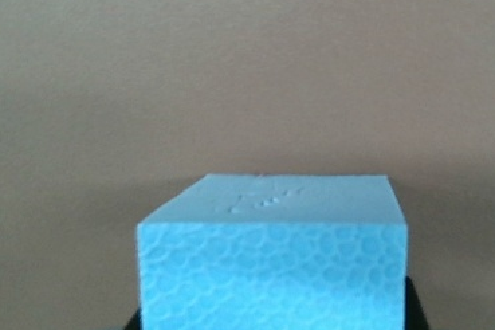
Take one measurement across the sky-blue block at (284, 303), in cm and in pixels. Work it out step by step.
True span ≈ 5.7 cm
Opposite edges: (141, 303), (403, 303)
Span in the image = 403 - 141 = 262 px
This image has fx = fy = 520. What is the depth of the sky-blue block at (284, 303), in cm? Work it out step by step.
Distance = focal length × true span / span in the image = 520 × 5.7 / 262 = 11.3 cm
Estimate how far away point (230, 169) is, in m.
0.170
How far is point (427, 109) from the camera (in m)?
0.168
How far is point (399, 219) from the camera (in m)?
0.120
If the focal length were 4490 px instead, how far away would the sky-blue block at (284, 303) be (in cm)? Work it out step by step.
Distance = focal length × true span / span in the image = 4490 × 5.7 / 262 = 97.7 cm
